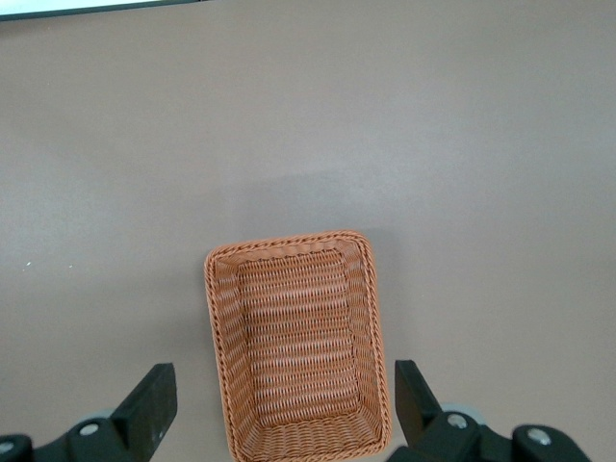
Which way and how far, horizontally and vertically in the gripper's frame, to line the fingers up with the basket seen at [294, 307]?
1.1 centimetres left, 11.0 centimetres down
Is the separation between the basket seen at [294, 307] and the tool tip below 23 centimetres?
No
